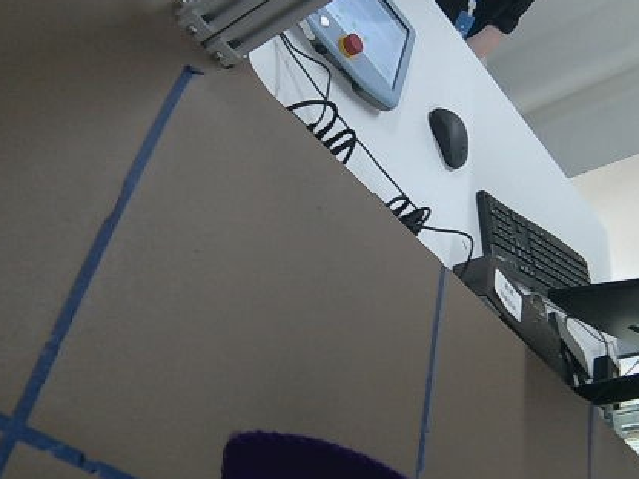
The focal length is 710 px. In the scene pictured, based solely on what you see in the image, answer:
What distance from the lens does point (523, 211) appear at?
1.406 meters

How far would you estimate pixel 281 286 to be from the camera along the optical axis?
2.151ft

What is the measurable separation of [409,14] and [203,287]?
860 mm

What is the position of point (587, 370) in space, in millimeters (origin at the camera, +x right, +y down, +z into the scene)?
(508, 250, 1324)

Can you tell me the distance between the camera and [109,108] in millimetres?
569

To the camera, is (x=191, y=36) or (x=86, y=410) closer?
(x=86, y=410)

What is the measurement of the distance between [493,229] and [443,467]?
56.2 centimetres

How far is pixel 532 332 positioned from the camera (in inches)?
43.36

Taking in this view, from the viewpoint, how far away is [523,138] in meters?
1.531

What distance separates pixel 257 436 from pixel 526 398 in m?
0.827

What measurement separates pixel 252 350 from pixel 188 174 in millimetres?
158

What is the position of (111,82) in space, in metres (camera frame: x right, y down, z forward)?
(-0.164, -0.124, 0.577)

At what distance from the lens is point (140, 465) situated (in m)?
0.499

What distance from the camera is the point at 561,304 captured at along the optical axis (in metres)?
1.036

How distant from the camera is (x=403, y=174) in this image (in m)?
1.082

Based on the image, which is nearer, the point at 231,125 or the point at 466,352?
the point at 231,125

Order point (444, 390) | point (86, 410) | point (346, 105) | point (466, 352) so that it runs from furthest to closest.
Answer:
1. point (346, 105)
2. point (466, 352)
3. point (444, 390)
4. point (86, 410)

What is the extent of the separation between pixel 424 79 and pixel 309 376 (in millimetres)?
750

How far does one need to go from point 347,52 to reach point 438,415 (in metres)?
0.520

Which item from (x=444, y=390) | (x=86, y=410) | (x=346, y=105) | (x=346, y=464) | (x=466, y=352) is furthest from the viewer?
(x=346, y=105)

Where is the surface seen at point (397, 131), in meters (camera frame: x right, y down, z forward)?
(0.122, -0.170, 1.111)

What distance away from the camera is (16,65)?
51.7cm
